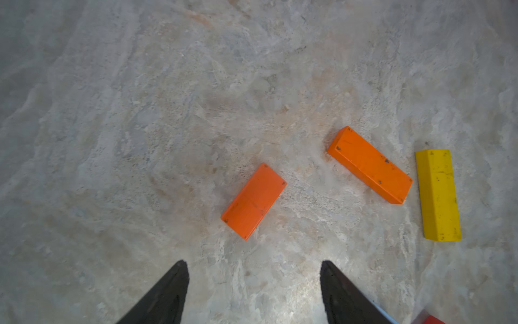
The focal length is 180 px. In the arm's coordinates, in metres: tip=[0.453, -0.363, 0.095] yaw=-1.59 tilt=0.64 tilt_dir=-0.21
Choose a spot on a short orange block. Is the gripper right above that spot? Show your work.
Short orange block: at (254, 201)
Going straight down, the gripper lands at: (245, 240)
Gap right in the image ≈ 0.008 m
Gap up in the image ≈ 0.031 m
Image right, in the arm's axes = (cos(yaw), sin(yaw)) = (cos(-1.59), sin(-1.59)) = (-0.019, -1.000)
Image up, in the arm's axes = (-sin(yaw), cos(yaw)) = (1.000, -0.019)
Move = gap right * image right + gap up * image up = 0.008 * (-0.019, -1.000) + 0.031 * (1.000, -0.019) = (0.031, -0.009) m
Goal = tip + move = (0.453, -0.363) + (0.031, -0.009) = (0.484, -0.372) m
Length of the move = sqrt(0.031^2 + (-0.009)^2) = 0.032 m
Lined up (within 0.02 m)? 0.032 >= 0.02, so no
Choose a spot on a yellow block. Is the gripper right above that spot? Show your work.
Yellow block: at (438, 196)
Going straight down, the gripper lands at: (245, 240)
Gap right in the image ≈ 0.208 m
Gap up in the image ≈ 0.033 m
Image right, in the arm's axes = (cos(yaw), sin(yaw)) = (cos(-1.59), sin(-1.59)) = (-0.019, -1.000)
Image up, in the arm's axes = (-sin(yaw), cos(yaw)) = (1.000, -0.019)
Move = gap right * image right + gap up * image up = 0.208 * (-0.019, -1.000) + 0.033 * (1.000, -0.019) = (0.029, -0.209) m
Goal = tip + move = (0.453, -0.363) + (0.029, -0.209) = (0.482, -0.572) m
Length of the move = sqrt(0.029^2 + (-0.209)^2) = 0.211 m
Lined up (within 0.02 m)? 0.211 >= 0.02, so no
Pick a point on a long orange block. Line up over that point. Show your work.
Long orange block: at (370, 165)
Going straight down, the gripper lands at: (245, 240)
Gap right in the image ≈ 0.129 m
Gap up in the image ≈ 0.063 m
Image right, in the arm's axes = (cos(yaw), sin(yaw)) = (cos(-1.59), sin(-1.59)) = (-0.019, -1.000)
Image up, in the arm's axes = (-sin(yaw), cos(yaw)) = (1.000, -0.019)
Move = gap right * image right + gap up * image up = 0.129 * (-0.019, -1.000) + 0.063 * (1.000, -0.019) = (0.061, -0.130) m
Goal = tip + move = (0.453, -0.363) + (0.061, -0.130) = (0.514, -0.493) m
Length of the move = sqrt(0.061^2 + (-0.130)^2) = 0.144 m
Already lined up (within 0.02 m)? 0.144 >= 0.02, so no
